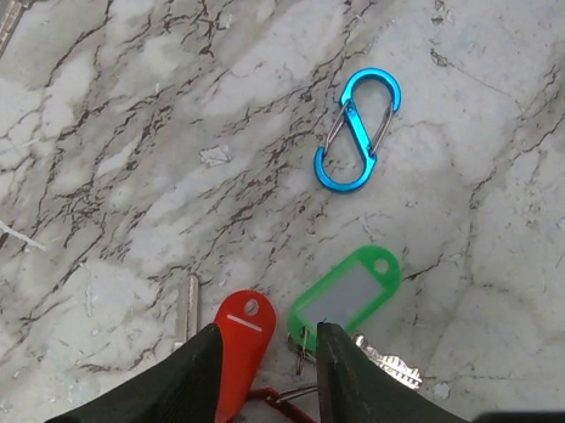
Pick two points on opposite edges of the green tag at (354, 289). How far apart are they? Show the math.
Real span ≈ 5.0 cm
Opposite edges: (292, 342), (395, 256)
Span in the image = √((395 − 292)² + (342 − 256)²) = 134 px
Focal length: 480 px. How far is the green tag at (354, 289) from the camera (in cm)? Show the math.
Distance = focal length × real span ÷ span in the image = 480 × 5.0 ÷ 134 = 17.9 cm
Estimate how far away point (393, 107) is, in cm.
18.3
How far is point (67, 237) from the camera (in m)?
0.176
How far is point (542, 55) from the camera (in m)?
0.195
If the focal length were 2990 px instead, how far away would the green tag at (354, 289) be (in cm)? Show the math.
Distance = focal length × real span ÷ span in the image = 2990 × 5.0 ÷ 134 = 111.6 cm
